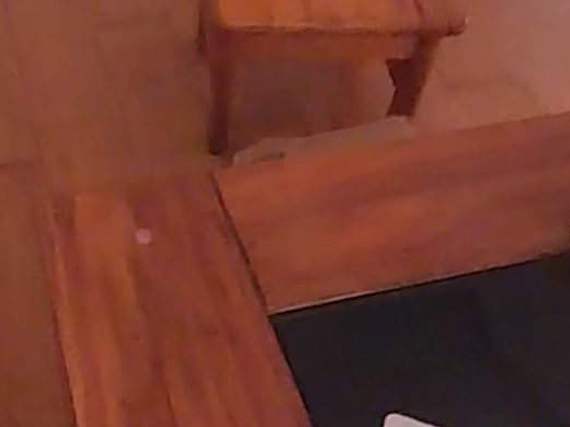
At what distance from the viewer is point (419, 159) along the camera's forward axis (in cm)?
58.1

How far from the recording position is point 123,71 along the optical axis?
1.387m

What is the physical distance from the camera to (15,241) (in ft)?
3.022

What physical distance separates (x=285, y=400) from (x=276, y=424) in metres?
0.019

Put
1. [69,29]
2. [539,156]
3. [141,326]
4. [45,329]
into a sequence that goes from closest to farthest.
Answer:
1. [141,326]
2. [539,156]
3. [45,329]
4. [69,29]

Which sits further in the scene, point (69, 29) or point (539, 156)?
point (69, 29)

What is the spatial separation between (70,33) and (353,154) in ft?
3.248

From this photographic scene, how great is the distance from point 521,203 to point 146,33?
971mm

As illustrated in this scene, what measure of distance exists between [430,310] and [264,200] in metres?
0.132

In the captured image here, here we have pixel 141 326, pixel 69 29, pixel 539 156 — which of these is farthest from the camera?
pixel 69 29

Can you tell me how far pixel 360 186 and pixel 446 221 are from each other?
0.064 meters

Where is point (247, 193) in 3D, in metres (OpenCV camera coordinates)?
(-0.028, -0.014, 0.534)

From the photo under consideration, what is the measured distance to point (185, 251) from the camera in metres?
0.491

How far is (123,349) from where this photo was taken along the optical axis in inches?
17.47

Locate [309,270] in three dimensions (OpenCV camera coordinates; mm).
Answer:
(14, 38, 509)

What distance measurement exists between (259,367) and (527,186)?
0.259 metres

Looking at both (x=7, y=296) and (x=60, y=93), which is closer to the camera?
(x=7, y=296)

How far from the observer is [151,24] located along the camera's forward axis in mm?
1389

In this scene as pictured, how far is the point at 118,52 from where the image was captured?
4.562ft

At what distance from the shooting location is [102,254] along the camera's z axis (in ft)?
1.593

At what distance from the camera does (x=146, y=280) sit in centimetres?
47.4

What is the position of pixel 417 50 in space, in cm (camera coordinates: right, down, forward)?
(17.7, -22.4, 108.4)
